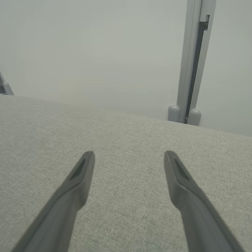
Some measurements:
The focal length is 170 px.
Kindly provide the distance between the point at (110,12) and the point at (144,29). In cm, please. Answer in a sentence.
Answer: I get 12.3 cm.
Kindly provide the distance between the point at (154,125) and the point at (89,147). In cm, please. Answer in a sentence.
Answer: I get 12.4 cm.
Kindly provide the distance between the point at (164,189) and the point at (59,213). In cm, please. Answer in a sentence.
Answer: I get 13.8 cm.
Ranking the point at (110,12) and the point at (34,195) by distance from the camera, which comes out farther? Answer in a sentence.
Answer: I'd go with the point at (110,12).
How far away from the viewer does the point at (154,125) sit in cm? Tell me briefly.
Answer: Somewhere near 30.8 cm.
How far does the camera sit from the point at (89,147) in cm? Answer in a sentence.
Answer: Its depth is about 24.9 cm.
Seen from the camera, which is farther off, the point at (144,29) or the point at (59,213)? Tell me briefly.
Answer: The point at (144,29).
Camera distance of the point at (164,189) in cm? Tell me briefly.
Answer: Somewhere near 17.9 cm.
